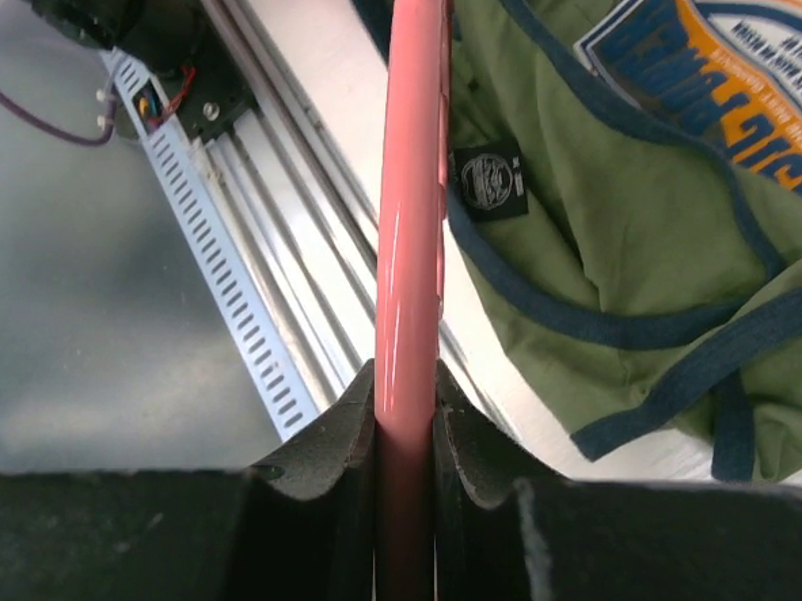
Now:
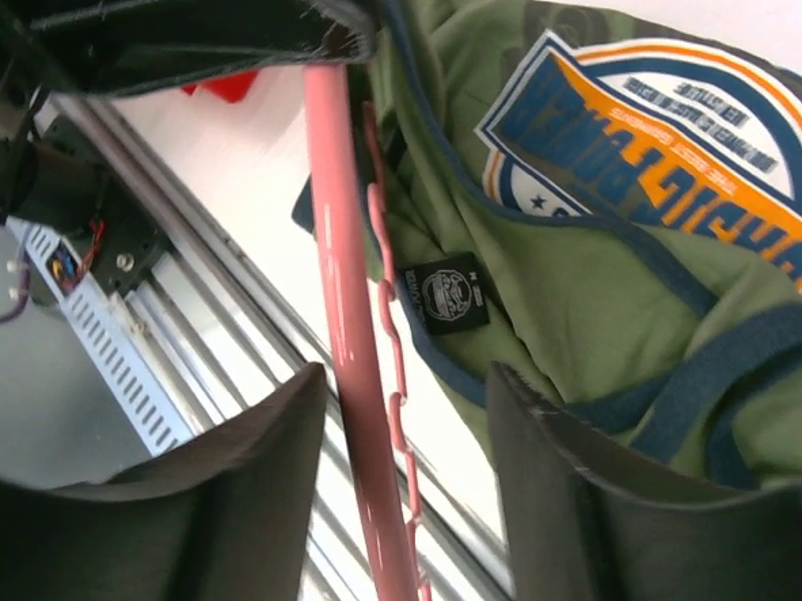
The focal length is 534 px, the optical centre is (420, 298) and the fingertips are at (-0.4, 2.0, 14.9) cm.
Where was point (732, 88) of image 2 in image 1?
out of view
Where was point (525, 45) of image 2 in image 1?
out of view
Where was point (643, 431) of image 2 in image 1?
[683, 360]
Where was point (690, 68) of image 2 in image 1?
[801, 23]
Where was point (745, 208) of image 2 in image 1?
out of view
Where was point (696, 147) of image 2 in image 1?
[784, 100]
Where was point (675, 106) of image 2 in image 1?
[776, 58]
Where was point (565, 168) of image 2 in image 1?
[653, 97]
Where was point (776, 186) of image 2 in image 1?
out of view
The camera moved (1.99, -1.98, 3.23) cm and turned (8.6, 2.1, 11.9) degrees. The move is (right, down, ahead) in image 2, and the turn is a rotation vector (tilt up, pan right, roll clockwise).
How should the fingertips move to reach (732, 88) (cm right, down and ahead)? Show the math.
In image 1: out of view, so can't triangulate
Depth ≈ 22.7 cm
Right of the camera ≈ 13.4 cm
Down from the camera ≈ -9.1 cm
From the fingertips = (right, down, depth) - fingertips = (13.4, -9.1, 22.7) - (-0.4, 2.0, 14.9) = (13.8, -11.1, 7.8) cm
Is that point where the fingertips would close? no
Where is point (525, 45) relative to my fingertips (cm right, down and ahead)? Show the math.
In image 1: out of view, so can't triangulate
Depth ≈ 26.9 cm
Right of the camera ≈ 5.4 cm
Down from the camera ≈ -12.9 cm
From the fingertips = (right, down, depth) - fingertips = (5.4, -12.9, 26.9) - (-0.4, 2.0, 14.9) = (5.8, -14.9, 12.0) cm
Is that point where the fingertips would close? no
